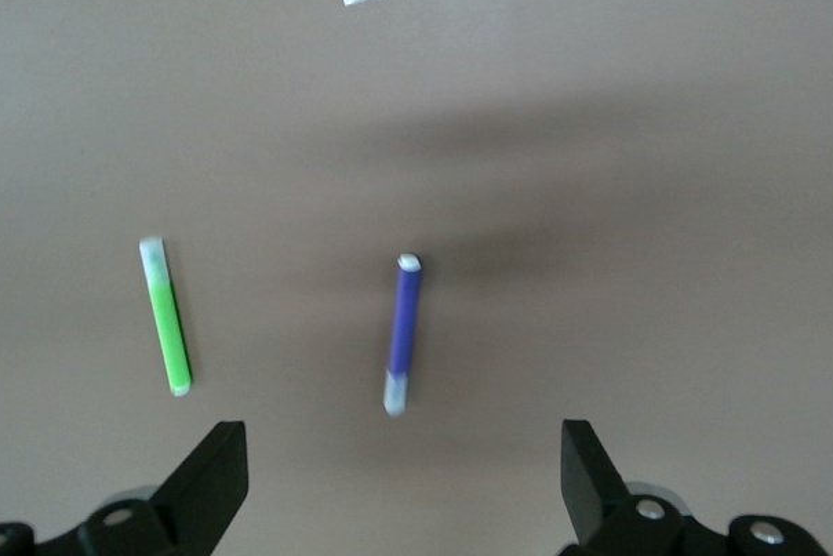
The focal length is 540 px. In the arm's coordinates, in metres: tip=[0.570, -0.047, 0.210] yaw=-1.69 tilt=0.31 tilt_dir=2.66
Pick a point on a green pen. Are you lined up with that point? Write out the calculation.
Green pen: pixel (166, 315)
Where the gripper would land: (457, 205)
Offset right in the picture ≈ -0.225 m
Offset up in the picture ≈ -0.087 m
Picture right, in the arm's axes = (cos(yaw), sin(yaw)) = (cos(-1.69), sin(-1.69)) = (-0.119, -0.993)
Picture up, in the arm's axes = (-sin(yaw), cos(yaw)) = (0.993, -0.119)
Move = offset right × picture right + offset up × picture up = -0.225 × (-0.119, -0.993) + (-0.087) × (0.993, -0.119) = (-0.060, 0.234) m
Goal = tip + move = (0.570, -0.047) + (-0.060, 0.234) = (0.510, 0.187) m
Distance to move = √((-0.060)² + 0.234²) = 0.242 m
Lined up (within 0.02 m)? 0.242 ≥ 0.02, so no
